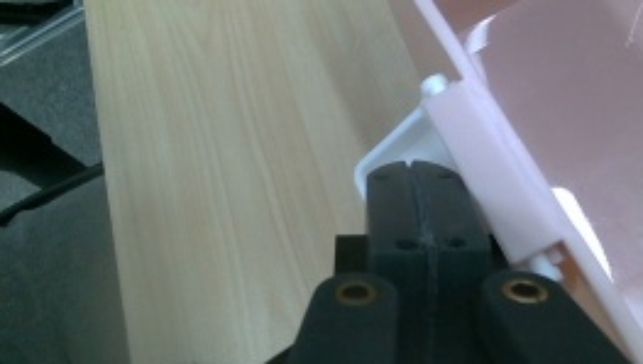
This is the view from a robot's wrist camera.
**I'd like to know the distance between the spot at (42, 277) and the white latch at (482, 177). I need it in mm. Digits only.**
333

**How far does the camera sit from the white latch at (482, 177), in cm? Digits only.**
9.0

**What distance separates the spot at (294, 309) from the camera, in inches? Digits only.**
8.7

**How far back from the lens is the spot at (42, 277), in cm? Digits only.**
34.8

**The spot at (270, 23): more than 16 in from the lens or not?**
no

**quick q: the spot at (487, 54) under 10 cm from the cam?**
no

